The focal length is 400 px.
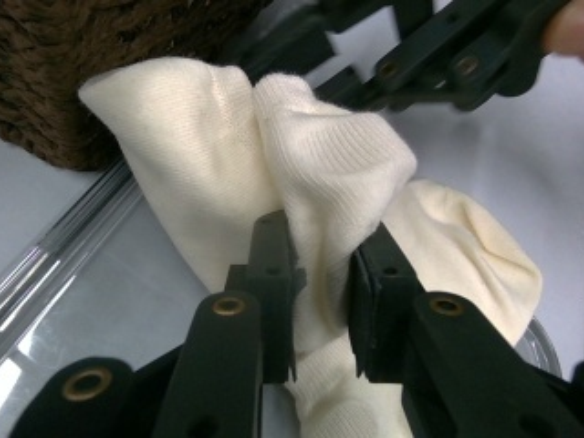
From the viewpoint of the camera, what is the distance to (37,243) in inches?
4.91

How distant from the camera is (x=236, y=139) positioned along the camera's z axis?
0.09 m

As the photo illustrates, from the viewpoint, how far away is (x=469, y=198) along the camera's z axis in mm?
203

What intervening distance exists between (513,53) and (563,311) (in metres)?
0.14

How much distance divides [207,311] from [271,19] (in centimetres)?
19.0

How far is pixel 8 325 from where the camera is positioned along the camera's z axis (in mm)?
112

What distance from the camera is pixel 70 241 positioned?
0.13 m

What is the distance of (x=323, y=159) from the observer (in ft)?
0.27

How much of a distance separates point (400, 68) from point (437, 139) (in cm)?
10.0

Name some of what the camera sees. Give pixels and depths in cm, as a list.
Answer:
- sock (302,156): 8.1 cm

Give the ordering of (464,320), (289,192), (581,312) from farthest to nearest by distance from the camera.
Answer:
1. (581,312)
2. (289,192)
3. (464,320)

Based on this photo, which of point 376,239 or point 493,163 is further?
point 493,163

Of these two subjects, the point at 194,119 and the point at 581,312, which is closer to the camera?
the point at 194,119

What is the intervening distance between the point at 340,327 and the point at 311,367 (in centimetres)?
2.7

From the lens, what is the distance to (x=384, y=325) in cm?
7.1

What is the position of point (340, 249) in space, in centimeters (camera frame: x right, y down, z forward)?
(1.0, 0.6, 8.3)

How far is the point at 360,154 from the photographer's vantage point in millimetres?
81

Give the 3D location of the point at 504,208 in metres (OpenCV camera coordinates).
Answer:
(0.113, -0.005, 0.215)
